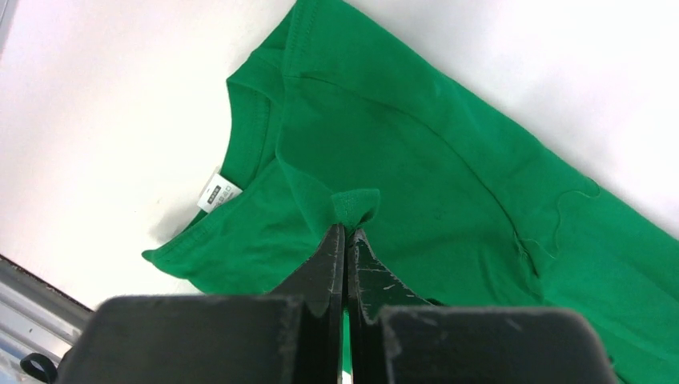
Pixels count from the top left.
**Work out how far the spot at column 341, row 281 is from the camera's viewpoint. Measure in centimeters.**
9.0 centimeters, roughly.

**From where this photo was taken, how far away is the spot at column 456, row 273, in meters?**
Approximately 0.261 meters.

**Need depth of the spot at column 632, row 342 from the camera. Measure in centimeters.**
I'd say 26.1 centimeters.

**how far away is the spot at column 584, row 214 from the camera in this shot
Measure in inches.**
I'd say 9.5 inches.

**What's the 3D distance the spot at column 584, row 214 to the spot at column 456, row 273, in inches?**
Around 3.8 inches, point to point.

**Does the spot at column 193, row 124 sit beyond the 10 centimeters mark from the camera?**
yes

